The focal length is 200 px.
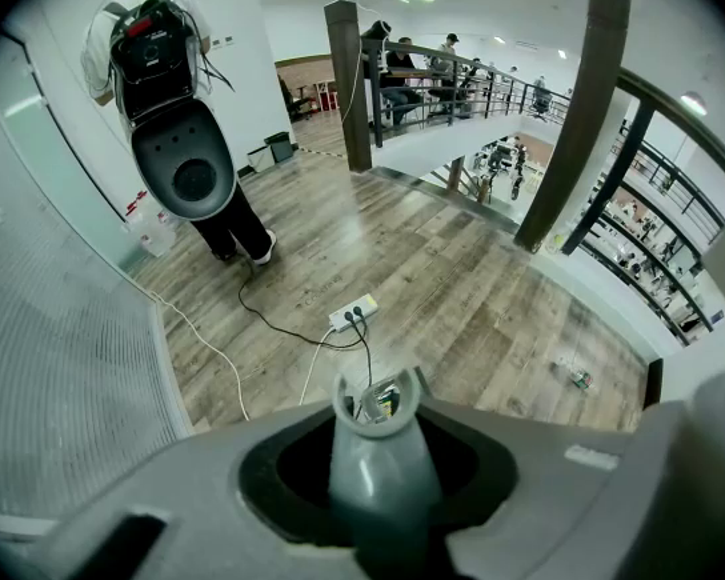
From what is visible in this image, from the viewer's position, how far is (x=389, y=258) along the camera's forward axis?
102.6cm

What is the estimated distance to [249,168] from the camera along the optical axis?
202.0 cm

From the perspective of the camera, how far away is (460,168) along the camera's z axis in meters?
2.816

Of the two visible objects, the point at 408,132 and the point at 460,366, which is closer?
the point at 460,366

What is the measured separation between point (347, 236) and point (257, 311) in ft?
2.088

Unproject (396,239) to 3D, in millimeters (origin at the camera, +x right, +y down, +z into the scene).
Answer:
(188, -284, 1100)

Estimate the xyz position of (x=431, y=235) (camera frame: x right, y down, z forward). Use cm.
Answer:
(38.7, -31.3, 109.2)

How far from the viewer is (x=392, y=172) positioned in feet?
5.199

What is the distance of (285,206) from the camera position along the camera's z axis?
146.1 centimetres

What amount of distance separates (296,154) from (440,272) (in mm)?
2396

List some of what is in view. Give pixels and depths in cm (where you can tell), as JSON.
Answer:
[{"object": "grey dustpan handle", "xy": [371, 450]}, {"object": "white power strip", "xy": [355, 315], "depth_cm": 81.6}, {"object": "backpack", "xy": [157, 43]}]

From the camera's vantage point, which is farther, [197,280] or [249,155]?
[249,155]

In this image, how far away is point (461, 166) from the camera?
2784 millimetres

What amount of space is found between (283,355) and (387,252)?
27.91 inches

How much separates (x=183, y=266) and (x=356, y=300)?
4.618 feet

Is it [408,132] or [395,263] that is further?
[408,132]

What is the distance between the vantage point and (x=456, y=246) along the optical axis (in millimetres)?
1028

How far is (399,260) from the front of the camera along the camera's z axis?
100.6 cm
